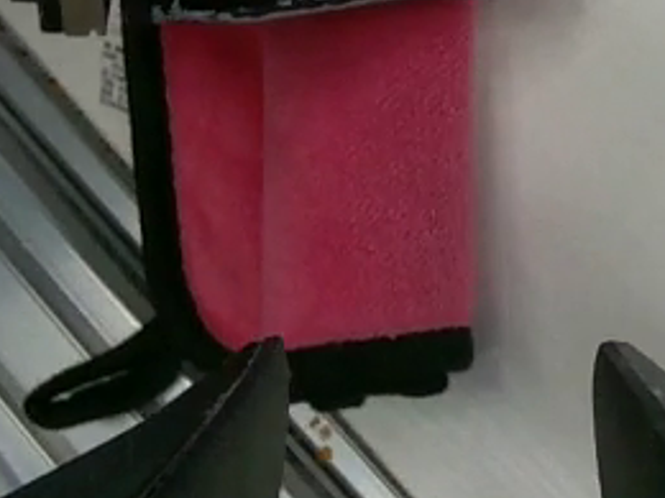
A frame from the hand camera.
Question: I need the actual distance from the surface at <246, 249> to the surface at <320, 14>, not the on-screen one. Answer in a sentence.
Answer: From the surface at <246, 249> to the surface at <320, 14> it is 5.5 cm.

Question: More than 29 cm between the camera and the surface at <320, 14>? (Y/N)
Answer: N

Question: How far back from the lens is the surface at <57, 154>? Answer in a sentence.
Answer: The surface at <57, 154> is at a depth of 28.4 cm.

